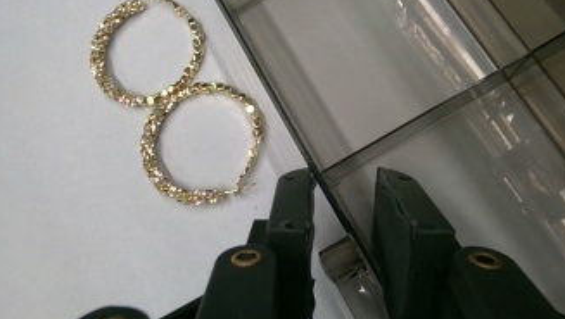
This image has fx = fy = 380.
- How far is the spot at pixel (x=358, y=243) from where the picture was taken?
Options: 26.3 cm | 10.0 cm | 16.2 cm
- 10.0 cm
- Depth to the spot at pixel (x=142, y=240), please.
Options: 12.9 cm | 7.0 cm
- 12.9 cm
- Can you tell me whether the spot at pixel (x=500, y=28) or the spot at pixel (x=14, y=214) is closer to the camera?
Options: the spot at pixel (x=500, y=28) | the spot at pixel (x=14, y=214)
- the spot at pixel (x=500, y=28)
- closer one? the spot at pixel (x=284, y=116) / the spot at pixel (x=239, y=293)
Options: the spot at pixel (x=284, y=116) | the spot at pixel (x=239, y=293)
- the spot at pixel (x=239, y=293)
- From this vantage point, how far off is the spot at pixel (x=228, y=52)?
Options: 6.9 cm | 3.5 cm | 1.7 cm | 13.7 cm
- 13.7 cm
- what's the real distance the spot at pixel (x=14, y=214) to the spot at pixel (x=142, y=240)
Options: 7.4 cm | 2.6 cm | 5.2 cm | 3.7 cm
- 5.2 cm
